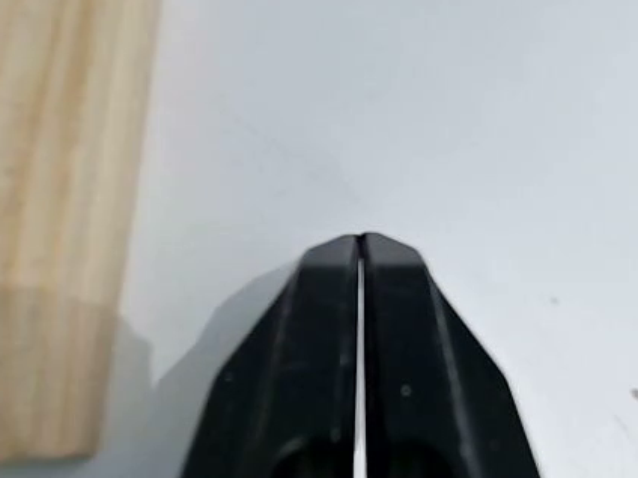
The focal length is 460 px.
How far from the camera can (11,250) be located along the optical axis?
85 mm

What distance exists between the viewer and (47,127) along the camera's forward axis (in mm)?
93

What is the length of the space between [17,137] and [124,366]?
48mm

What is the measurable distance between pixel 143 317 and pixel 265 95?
63 mm

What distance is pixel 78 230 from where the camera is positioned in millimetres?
90

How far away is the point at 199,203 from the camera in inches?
4.10

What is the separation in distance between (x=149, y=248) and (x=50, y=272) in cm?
1.9

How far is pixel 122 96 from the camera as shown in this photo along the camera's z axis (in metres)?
0.104

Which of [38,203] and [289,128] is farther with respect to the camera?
[289,128]

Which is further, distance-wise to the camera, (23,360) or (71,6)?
(71,6)

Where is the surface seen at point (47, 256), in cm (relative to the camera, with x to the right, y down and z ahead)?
(-4.9, 0.3, 8.7)

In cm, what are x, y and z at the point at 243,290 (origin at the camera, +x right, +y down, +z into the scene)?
(-1.6, 1.1, 9.7)

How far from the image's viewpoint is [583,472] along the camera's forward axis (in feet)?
0.287

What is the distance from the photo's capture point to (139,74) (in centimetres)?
11.2

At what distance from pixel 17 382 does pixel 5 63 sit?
0.062m

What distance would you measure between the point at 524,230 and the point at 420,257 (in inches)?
1.69

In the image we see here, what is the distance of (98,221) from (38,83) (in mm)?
31

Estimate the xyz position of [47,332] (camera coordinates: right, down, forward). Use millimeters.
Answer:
(-47, 16, 82)

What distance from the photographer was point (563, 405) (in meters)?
0.093

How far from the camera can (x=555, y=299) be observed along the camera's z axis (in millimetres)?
104
